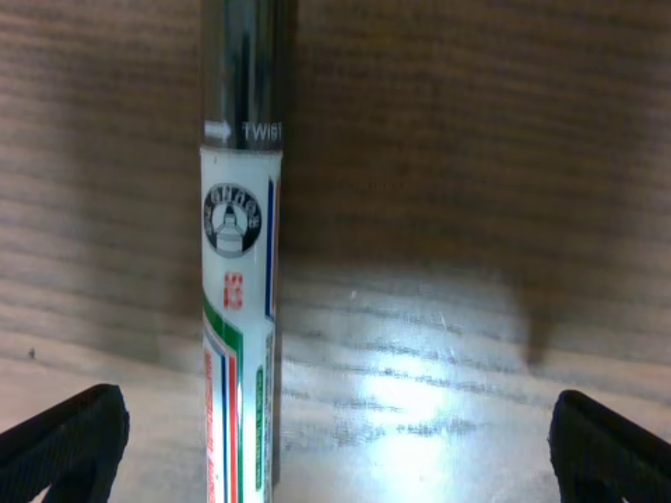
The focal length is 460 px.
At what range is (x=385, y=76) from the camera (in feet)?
0.284

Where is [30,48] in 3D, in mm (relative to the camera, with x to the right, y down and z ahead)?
(-59, -39, 87)

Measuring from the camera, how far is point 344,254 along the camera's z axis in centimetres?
9.9

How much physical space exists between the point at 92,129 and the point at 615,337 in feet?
0.402

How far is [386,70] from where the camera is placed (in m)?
0.086

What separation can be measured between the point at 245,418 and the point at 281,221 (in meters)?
0.043

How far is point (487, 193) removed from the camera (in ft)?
0.307

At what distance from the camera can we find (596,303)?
0.101 m

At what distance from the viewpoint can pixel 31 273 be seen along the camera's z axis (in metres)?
0.103

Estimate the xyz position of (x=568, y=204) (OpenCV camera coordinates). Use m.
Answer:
(0.048, -0.010, 0.094)

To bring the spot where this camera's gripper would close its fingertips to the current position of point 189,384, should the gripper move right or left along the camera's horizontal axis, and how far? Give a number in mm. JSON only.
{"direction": "left", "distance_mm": 35}

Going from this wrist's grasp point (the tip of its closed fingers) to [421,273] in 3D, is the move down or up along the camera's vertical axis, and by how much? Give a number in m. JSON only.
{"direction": "up", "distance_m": 0.029}

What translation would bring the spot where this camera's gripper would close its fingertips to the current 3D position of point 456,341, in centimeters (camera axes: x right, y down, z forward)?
(2.9, -1.3, 1.0)

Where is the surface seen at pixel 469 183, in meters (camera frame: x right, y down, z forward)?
(0.027, -0.014, 0.093)

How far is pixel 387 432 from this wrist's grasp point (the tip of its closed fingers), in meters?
0.027

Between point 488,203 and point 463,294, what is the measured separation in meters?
0.021

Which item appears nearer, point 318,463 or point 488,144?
point 488,144

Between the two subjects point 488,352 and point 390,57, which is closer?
point 390,57

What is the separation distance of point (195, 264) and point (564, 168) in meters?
0.080

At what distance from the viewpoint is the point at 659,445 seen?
0.230 feet

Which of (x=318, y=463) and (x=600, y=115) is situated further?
(x=318, y=463)

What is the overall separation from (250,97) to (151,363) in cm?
7.0

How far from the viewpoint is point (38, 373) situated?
112mm

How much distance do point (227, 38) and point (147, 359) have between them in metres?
0.076

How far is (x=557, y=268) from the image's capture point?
98mm
